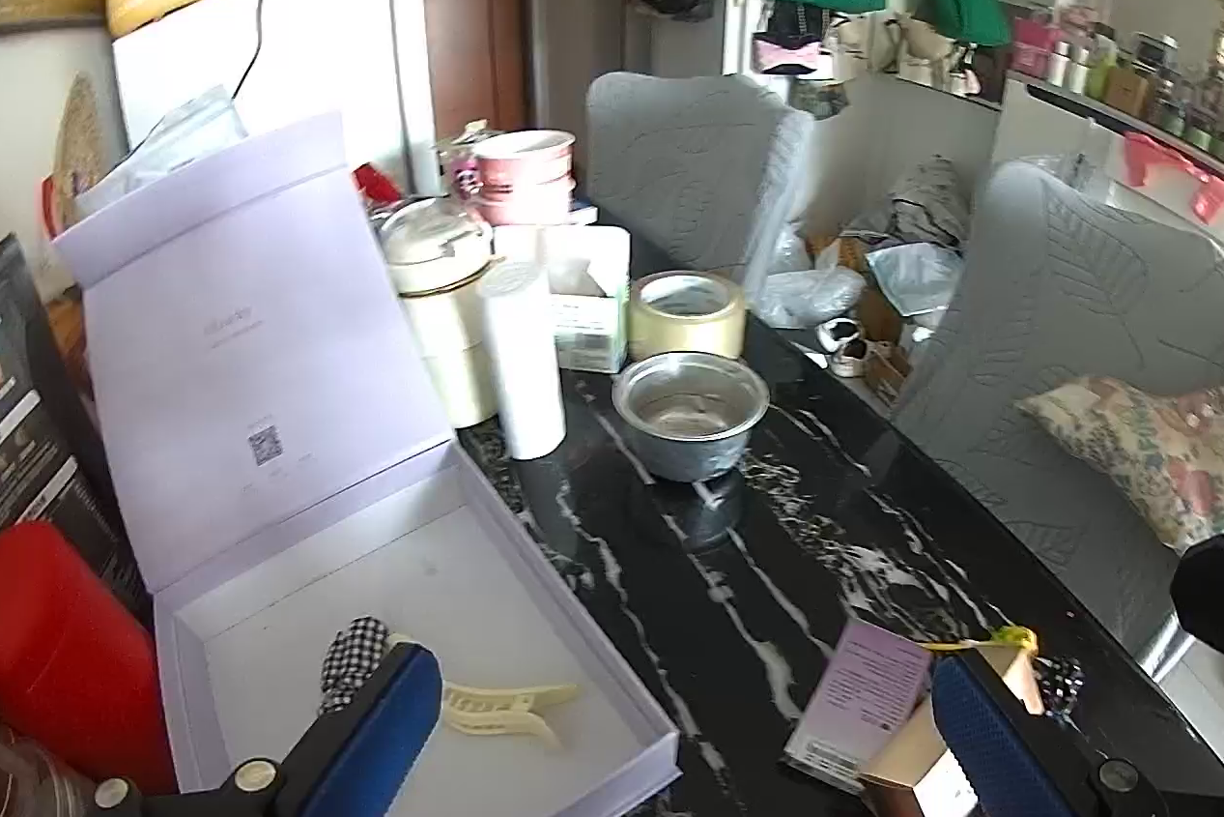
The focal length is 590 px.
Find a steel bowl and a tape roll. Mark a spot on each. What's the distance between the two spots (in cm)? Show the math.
Steel bowl: at (691, 412), depth ≈ 43.6 cm
Tape roll: at (707, 325), depth ≈ 46.2 cm
Difference across the image ≈ 7.4 cm
Depth difference = 46.2 − 43.6 = 2.6 cm
Total distance = √(difference across the image² + depth difference²) = √(7.4² + 2.6²) = 7.8 cm
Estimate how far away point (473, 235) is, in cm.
34.0
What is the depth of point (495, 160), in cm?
41.2
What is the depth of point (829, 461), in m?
0.419
